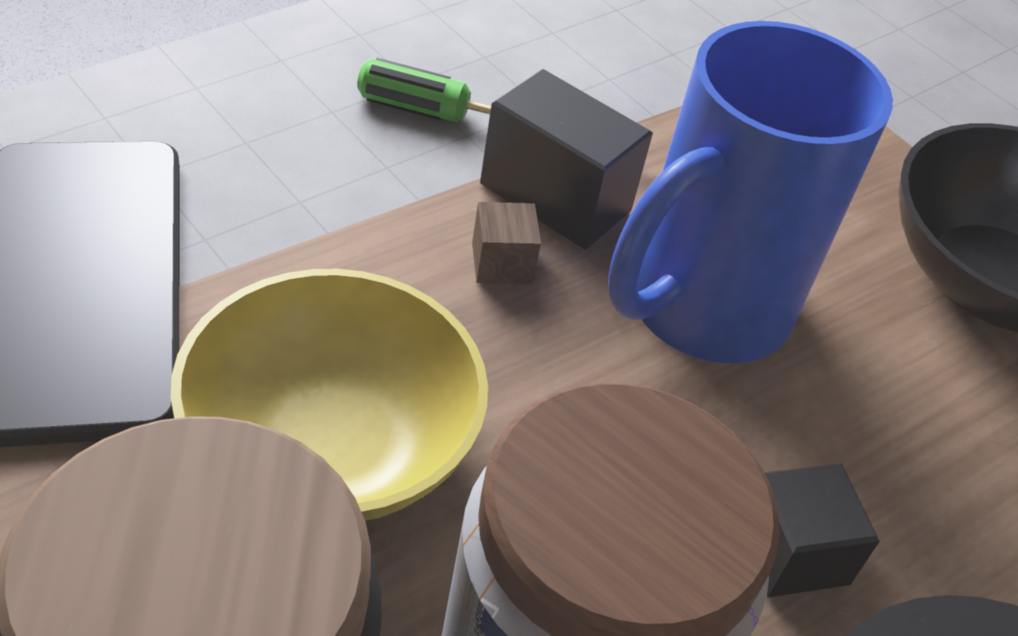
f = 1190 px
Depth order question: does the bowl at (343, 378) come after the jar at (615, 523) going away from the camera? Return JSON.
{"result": true}

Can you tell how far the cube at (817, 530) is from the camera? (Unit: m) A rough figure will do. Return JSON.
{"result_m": 0.36}

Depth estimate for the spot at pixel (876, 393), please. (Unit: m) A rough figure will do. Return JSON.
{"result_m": 0.45}

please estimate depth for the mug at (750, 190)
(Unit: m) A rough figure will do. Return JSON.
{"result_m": 0.39}

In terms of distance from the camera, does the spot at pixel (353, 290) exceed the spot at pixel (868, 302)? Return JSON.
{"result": false}

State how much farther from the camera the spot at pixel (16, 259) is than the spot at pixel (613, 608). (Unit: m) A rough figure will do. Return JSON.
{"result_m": 0.18}

